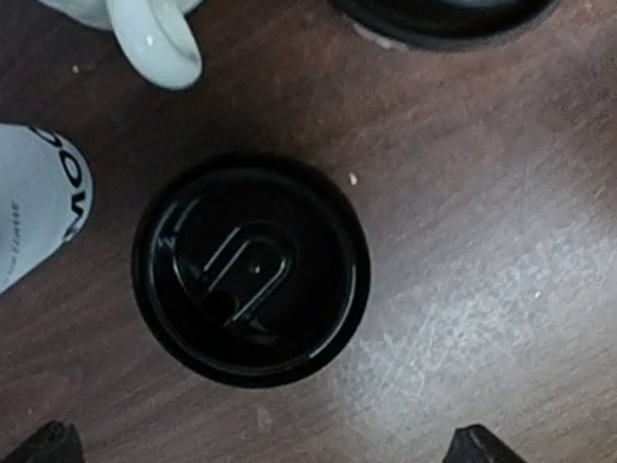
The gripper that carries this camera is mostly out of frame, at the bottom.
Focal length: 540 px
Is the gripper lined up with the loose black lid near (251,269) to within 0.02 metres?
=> no
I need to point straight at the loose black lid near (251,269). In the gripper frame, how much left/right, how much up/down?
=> left 6 millimetres; down 32 millimetres
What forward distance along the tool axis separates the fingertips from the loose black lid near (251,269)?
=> 114 millimetres
